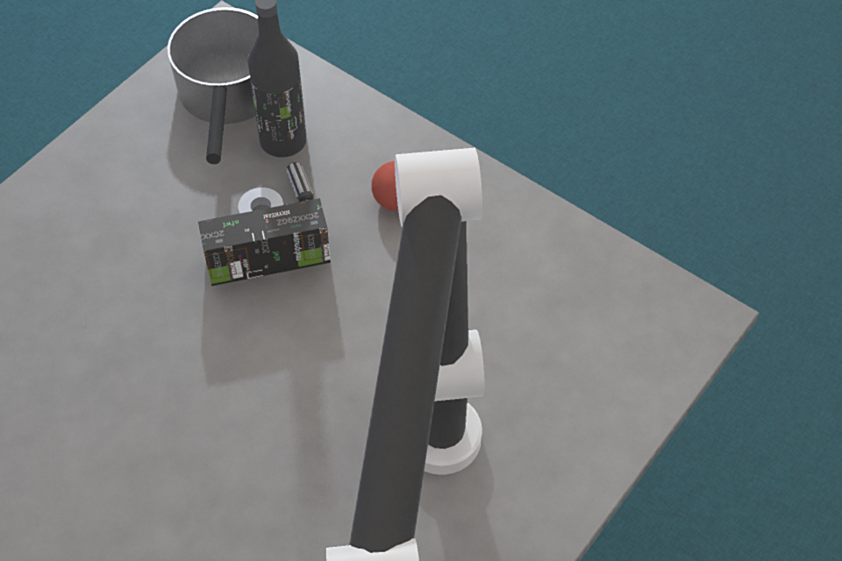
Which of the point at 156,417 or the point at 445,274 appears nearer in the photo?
the point at 445,274

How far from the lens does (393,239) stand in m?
2.013

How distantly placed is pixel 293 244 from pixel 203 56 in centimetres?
47.3

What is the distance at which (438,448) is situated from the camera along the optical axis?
5.823 feet

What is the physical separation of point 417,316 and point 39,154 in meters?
0.950

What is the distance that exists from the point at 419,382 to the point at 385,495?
0.416 ft

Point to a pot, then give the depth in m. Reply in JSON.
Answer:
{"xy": [215, 60], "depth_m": 2.215}

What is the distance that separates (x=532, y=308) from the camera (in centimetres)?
194.4

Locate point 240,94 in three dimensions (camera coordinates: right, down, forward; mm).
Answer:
(-286, -295, 2090)

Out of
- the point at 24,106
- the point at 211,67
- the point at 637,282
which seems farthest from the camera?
the point at 24,106

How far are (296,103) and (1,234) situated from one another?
49.3cm

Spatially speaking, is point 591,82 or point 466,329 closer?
point 466,329

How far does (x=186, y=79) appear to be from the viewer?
2.073 meters

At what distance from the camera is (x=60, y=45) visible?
10.195 ft

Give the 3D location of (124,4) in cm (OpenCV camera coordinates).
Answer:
(-71.6, -66.6, 318.3)

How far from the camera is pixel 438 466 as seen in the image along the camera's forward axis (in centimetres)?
176.8

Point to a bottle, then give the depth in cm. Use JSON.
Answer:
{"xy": [276, 86], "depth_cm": 196.6}

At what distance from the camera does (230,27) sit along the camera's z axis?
218.7 centimetres

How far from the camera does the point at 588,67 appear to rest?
307.4 centimetres
